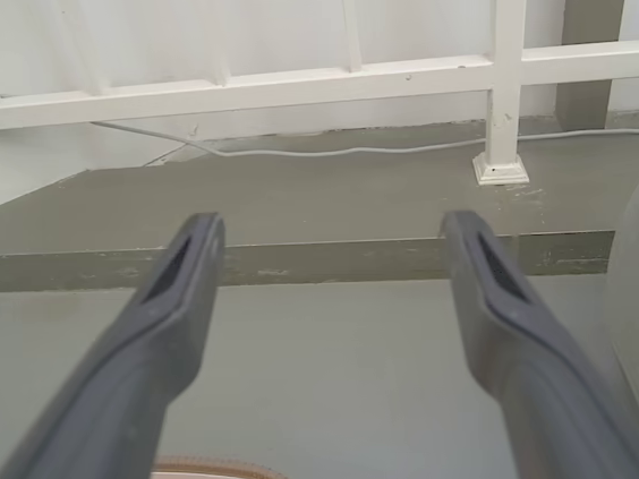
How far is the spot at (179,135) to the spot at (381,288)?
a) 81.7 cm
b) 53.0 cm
b) 53.0 cm
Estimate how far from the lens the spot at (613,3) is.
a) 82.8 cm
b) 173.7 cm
a) 82.8 cm
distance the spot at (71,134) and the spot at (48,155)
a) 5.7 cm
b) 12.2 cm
a) 5.7 cm
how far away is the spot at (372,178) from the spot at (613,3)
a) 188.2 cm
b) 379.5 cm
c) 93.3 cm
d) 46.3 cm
d) 46.3 cm
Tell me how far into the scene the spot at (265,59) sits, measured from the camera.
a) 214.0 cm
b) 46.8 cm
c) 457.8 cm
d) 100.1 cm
d) 100.1 cm
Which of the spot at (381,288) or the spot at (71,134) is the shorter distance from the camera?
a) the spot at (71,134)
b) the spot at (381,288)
b) the spot at (381,288)
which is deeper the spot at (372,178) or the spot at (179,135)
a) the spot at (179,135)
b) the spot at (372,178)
a) the spot at (179,135)
